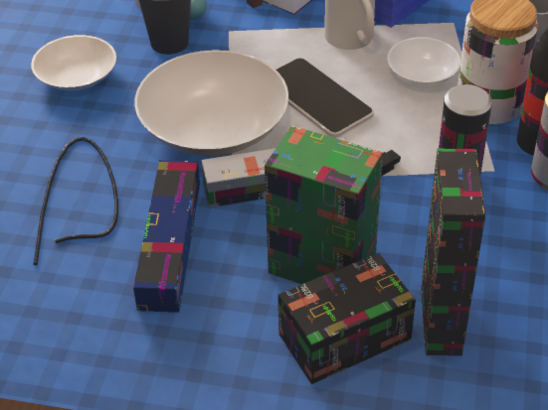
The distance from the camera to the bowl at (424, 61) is 1.46 m.
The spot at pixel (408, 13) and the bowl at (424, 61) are 0.11 m apart.
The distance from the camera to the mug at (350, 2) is 1.43 m.
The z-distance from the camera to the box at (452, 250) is 1.01 m.
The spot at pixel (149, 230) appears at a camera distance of 1.20 m.
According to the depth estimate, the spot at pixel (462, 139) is 1.21 m from the camera.
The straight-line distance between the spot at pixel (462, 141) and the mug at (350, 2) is 0.31 m.
